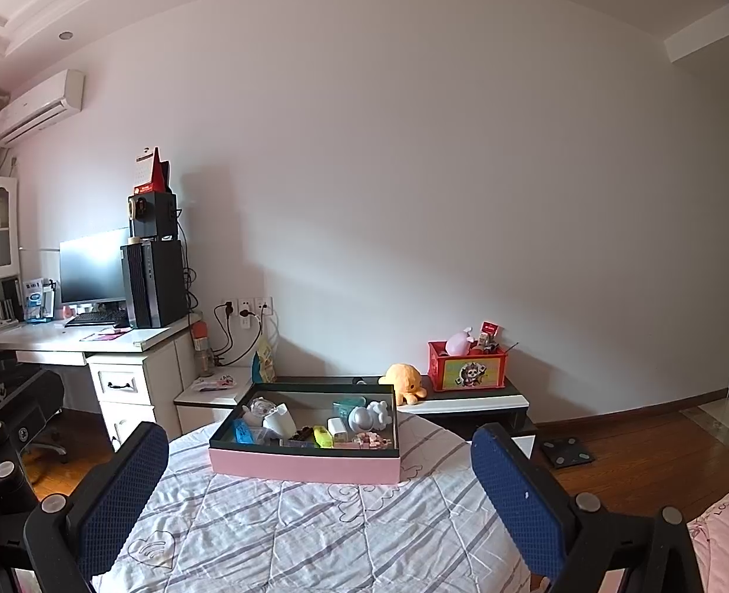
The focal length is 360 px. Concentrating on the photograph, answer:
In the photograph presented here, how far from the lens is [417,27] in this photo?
4.831 feet

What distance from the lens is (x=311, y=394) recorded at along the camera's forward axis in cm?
67.2

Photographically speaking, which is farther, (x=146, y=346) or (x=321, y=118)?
(x=321, y=118)

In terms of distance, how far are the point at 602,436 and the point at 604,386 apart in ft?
0.920

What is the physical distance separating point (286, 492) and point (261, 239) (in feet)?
4.326

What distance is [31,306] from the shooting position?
5.070 ft

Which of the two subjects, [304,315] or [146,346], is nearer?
[146,346]

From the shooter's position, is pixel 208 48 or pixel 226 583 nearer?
pixel 226 583

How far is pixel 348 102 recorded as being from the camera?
1.520 m

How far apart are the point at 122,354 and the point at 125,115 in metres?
1.346

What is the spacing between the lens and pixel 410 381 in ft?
4.516

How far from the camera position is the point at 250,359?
1.624 metres

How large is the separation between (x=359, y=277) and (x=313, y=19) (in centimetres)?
136.5

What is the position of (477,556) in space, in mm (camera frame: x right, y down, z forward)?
(133, 272, 304)

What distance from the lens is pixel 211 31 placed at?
4.728 ft

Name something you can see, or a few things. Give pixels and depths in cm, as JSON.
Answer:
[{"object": "box", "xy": [304, 464], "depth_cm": 44.8}, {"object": "bed", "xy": [300, 568], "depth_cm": 29.5}, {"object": "small white block", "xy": [336, 426], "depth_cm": 53.6}, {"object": "white cup", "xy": [279, 421], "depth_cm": 54.3}]

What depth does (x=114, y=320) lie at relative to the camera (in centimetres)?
139.4

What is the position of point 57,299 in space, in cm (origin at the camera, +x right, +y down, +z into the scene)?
(-179.8, -2.3, 158.2)
